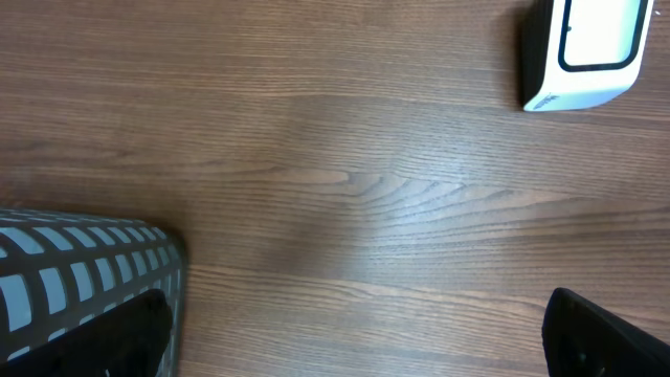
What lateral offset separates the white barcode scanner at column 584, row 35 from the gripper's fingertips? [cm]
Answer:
Right: 22.9 cm
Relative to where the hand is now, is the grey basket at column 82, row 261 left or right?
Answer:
Left
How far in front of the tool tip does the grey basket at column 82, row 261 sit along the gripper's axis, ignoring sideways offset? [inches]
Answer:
3.7 in
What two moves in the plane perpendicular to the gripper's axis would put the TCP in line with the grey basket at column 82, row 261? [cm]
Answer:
Left: 15.5 cm, down: 5.8 cm
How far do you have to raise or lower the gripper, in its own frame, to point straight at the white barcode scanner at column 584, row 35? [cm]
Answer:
Up: 6.4 cm
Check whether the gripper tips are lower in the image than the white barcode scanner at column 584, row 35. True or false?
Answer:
True
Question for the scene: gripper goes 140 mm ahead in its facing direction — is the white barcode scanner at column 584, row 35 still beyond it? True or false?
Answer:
True
